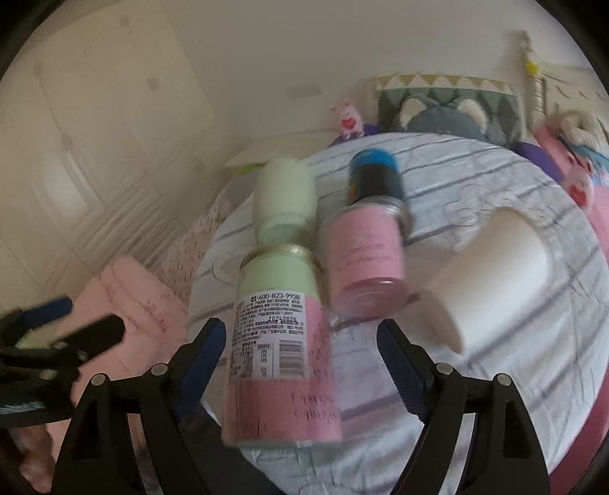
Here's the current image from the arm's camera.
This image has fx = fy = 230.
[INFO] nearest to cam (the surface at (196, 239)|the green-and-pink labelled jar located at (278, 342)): green-and-pink labelled jar located at (278, 342)
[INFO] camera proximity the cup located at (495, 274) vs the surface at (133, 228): cup located at (495, 274)
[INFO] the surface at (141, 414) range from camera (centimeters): 4.8
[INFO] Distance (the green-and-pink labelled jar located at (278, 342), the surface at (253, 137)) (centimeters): 193.9
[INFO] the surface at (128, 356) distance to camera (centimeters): 47.6
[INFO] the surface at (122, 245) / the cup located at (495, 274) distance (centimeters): 186.2
